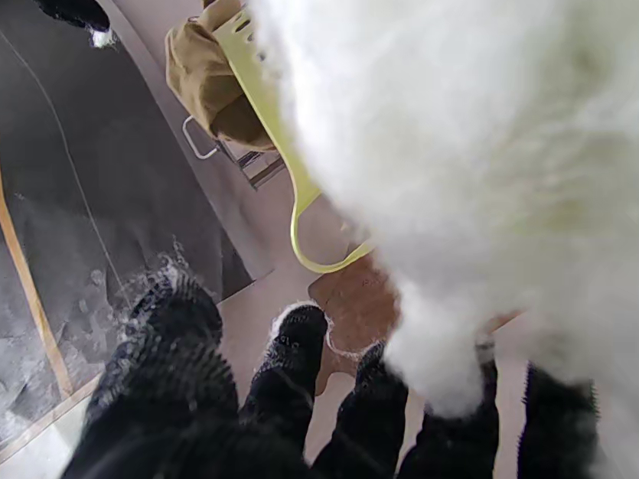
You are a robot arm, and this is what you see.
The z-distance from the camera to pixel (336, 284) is 19 inches.
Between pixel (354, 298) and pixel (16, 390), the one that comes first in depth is pixel (354, 298).
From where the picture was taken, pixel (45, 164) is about 28 inches away.
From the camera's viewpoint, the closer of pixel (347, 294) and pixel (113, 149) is pixel (347, 294).
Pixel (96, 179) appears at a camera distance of 26 inches.
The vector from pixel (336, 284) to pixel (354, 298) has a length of 1 inch.
